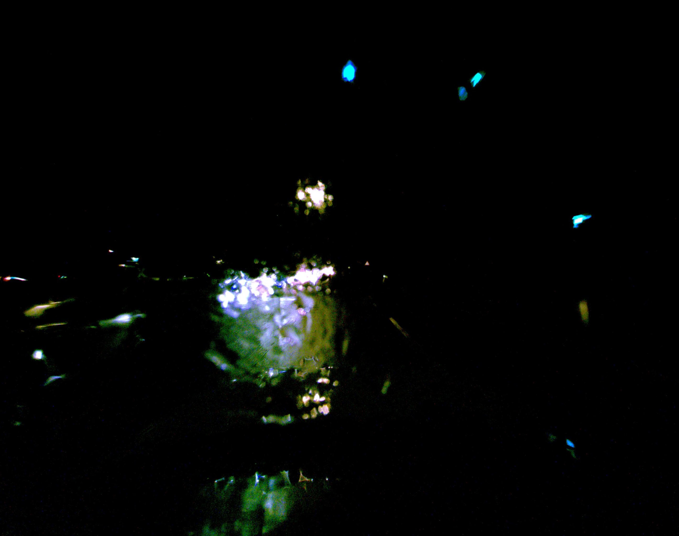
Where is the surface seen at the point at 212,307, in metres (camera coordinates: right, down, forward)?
(-6.03, 1.87, 11.63)

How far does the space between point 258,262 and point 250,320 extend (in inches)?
387

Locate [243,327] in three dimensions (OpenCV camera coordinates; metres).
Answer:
(-2.86, 1.72, 7.23)

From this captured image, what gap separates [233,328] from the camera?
282 inches

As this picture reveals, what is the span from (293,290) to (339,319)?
39.1 ft

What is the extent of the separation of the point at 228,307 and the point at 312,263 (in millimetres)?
14298

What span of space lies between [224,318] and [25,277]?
4501cm

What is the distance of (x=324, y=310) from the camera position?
33.3 feet

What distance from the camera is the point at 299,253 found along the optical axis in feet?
83.0

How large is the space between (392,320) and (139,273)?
17.2 m

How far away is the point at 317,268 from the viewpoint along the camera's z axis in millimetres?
25555

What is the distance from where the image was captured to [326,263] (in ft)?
83.7

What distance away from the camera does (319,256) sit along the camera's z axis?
25.6 meters

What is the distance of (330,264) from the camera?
25785 mm

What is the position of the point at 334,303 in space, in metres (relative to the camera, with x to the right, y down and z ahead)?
(-0.46, 1.73, 11.96)

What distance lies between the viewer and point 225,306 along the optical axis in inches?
474

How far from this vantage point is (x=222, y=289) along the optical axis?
23.0 metres
